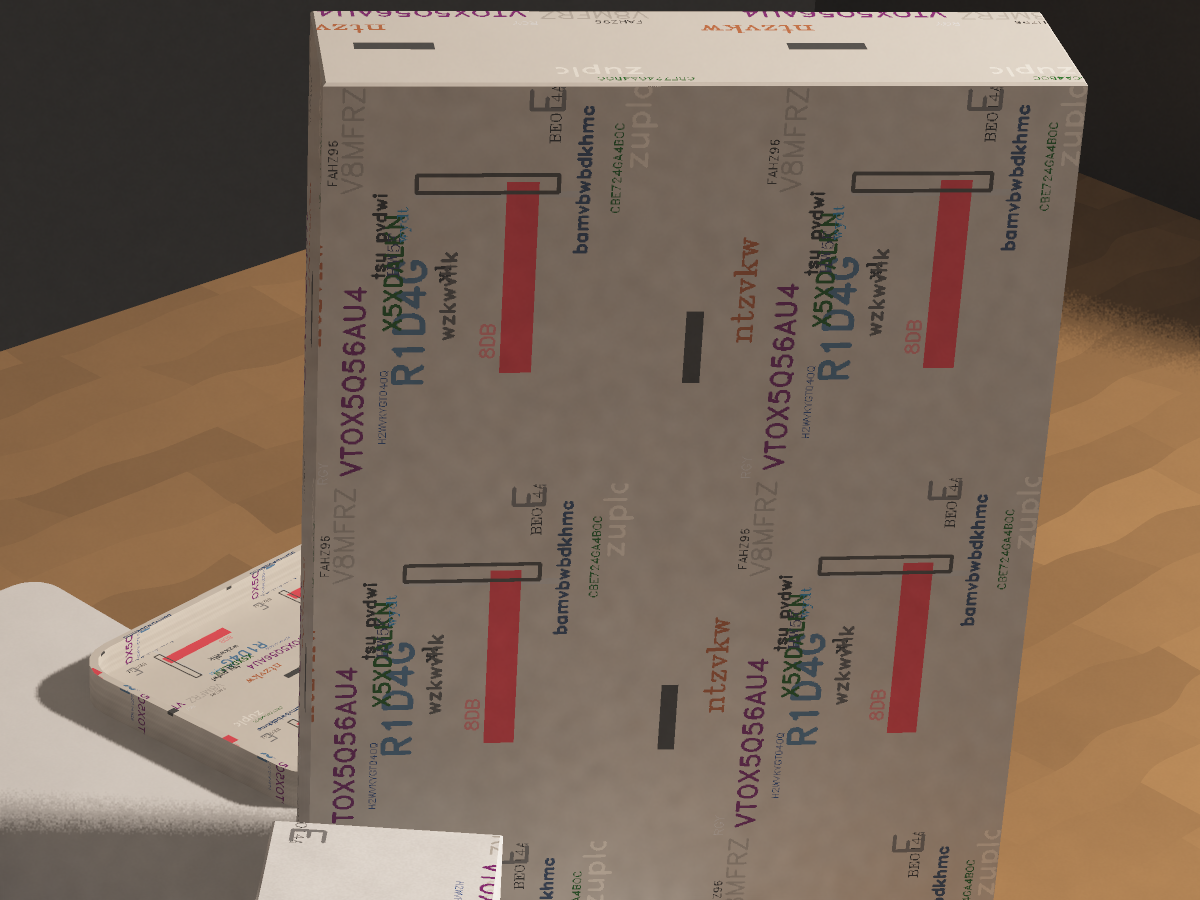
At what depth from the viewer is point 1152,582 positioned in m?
1.328

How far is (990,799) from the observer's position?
1.097 meters

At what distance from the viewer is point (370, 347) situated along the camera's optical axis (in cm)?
100.5

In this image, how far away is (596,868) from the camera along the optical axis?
1.090 m

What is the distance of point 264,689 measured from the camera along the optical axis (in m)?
1.222

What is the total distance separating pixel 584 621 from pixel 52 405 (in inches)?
16.24

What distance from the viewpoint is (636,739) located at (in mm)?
1072

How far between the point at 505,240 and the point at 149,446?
0.414 metres

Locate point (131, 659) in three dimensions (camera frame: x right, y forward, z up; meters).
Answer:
(-0.152, 1.233, -0.068)

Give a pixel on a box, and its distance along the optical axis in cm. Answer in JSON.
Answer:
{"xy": [679, 438], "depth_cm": 102.9}

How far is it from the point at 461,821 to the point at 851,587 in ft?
0.426

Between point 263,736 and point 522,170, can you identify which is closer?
point 522,170

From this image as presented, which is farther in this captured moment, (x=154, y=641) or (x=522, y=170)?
(x=154, y=641)

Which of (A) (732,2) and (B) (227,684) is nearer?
(B) (227,684)

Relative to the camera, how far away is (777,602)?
3.468ft

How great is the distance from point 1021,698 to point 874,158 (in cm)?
30.6

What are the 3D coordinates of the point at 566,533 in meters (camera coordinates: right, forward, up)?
(-0.009, 1.038, -0.023)

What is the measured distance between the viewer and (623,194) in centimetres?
99.4
